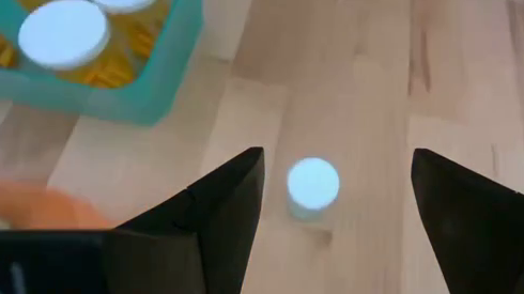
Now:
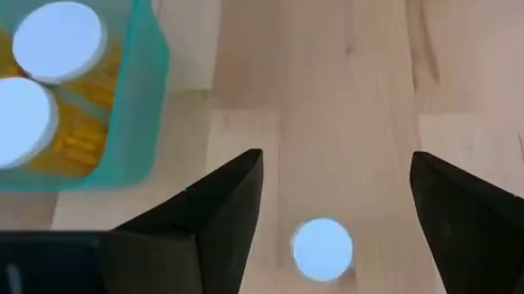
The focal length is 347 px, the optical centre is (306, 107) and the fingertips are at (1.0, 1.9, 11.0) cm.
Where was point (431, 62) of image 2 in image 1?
[426, 75]
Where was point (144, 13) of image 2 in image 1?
out of view
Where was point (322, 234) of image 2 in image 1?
[315, 170]
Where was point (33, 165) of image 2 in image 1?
[70, 75]
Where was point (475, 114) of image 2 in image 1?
[458, 123]
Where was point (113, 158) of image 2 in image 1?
[137, 96]
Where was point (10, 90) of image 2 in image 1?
[74, 8]
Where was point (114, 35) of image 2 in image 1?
out of view
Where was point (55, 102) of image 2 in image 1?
[109, 27]
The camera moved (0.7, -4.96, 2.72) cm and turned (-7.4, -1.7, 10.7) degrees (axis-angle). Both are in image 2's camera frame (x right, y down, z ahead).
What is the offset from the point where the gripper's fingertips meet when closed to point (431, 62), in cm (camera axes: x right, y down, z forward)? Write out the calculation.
Same point in image 1: (426, 75)
Lens distortion: small
Corrected for the turn = (426, 75) rotated by (7.4, 1.7, -10.7) degrees = (428, 5)
Disparity in y = 5 - 62 = -57 px
Pixels from centre = 5 - 107 = -102 px
Depth = (focal length * move down - pixels from centre * move ahead) / disparity = (347 * (-4.96) - (-102) * 2.72) / (-57) = (-1721.12 - (-277.44)) / (-57) = -1443.68 / (-57) = 25.3 cm
Right of the camera = (x - centre x) * depth / focal length = (431 - 306) * 25.3 / 347 = 9.1 cm
Down from the camera = (y - centre y) * depth / focal length = (62 - 107) * 25.3 / 347 = -3.3 cm
From the fingertips = (right, down, depth) - fingertips = (9.1, -3.3, 25.3) - (1.0, 1.9, 11.0) = (8.1, -5.2, 14.3) cm
If I closed now, would that point be between the fingertips? no
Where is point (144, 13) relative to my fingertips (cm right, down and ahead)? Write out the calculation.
Same point in image 1: out of view, so can't triangulate
Estimated depth ≈ 20.4 cm
Right of the camera = (x - centre x) * depth / focal length = (144 - 306) * 20.4 / 347 = -9.5 cm
Down from the camera = (y - centre y) * depth / focal length = (13 - 107) * 20.4 / 347 = -5.5 cm
From the fingertips = (right, down, depth) - fingertips = (-9.5, -5.5, 20.4) - (1.0, 1.9, 11.0) = (-10.5, -7.4, 9.4) cm
If I closed now, would that point be between the fingertips? no
